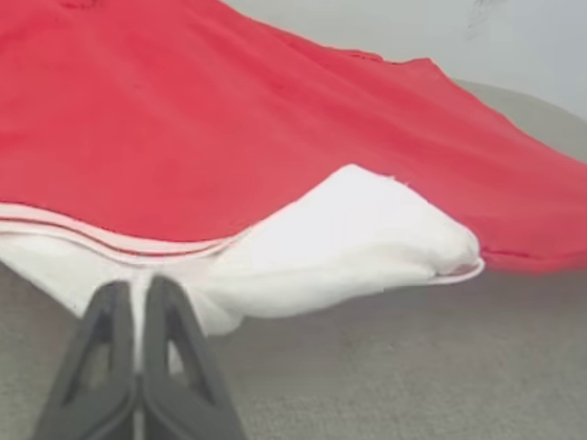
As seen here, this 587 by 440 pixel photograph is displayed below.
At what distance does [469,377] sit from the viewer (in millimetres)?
280

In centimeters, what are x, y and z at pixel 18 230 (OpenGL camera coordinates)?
(-7.8, -0.3, -18.3)

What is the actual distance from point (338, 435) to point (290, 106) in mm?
197

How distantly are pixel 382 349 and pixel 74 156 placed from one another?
0.456 feet

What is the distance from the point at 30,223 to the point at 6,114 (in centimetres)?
8.8

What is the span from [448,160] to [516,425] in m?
0.171

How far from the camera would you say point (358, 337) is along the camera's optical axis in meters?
0.265

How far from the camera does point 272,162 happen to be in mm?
305

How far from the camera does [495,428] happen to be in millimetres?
267

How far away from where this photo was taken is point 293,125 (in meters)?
0.356

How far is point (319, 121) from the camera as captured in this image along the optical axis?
375 millimetres

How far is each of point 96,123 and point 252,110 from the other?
0.091 metres

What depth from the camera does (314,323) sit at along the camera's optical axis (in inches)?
10.13

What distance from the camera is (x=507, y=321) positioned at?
32.1 centimetres

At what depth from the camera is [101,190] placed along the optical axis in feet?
0.787

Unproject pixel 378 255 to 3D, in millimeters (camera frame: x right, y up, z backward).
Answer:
(22, -10, -189)

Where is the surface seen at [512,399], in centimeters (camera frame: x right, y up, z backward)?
(8.5, -7.2, -28.5)
